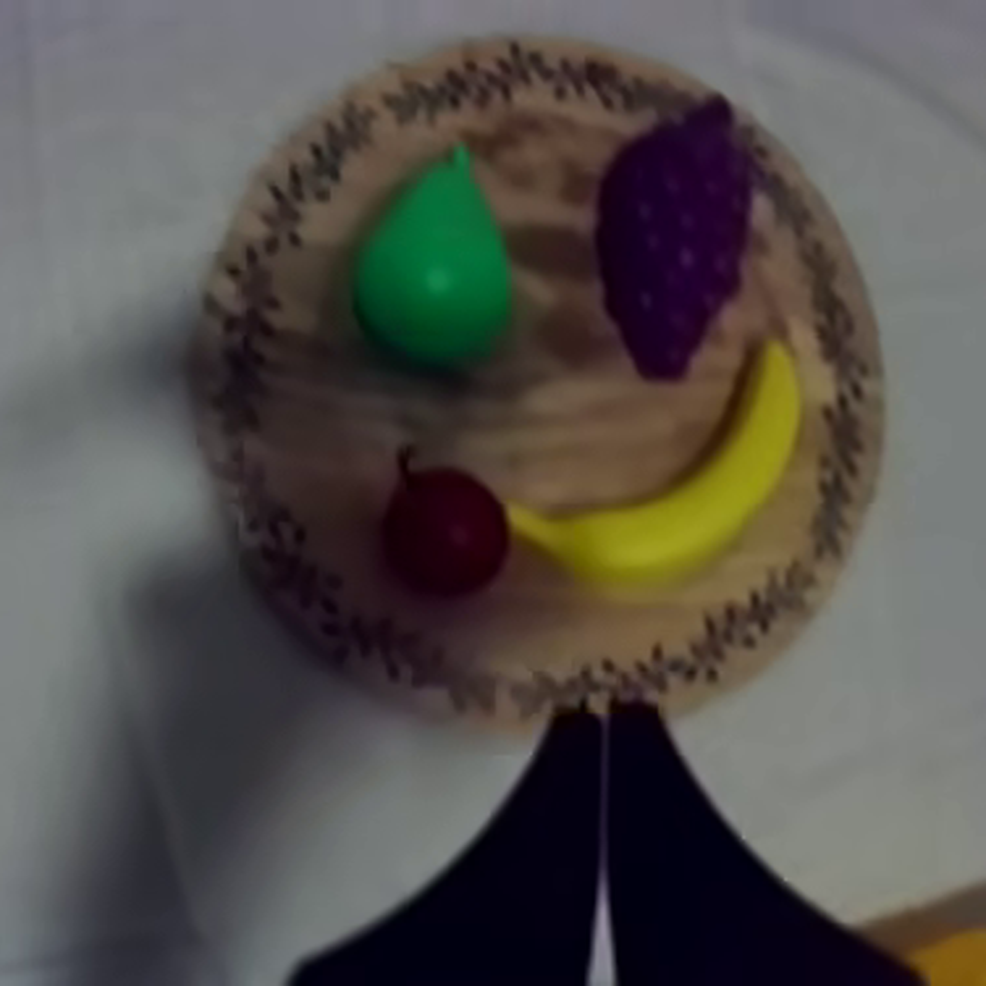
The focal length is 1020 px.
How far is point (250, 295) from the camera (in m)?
0.383
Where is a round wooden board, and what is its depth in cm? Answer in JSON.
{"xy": [583, 436], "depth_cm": 43.4}
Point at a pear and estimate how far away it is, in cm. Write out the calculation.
Location: (428, 268)
Edge pixels: (355, 299), (501, 239)
Size in pixels = √((501 − 355)² + (299 − 239)²) = 158 px
Physical size ≈ 6.0 cm
Distance = focal length × physical size / size in pixels = 1020 × 6.0 / 158 = 38.7 cm
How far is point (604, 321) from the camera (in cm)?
44.0
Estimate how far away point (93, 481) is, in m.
0.362
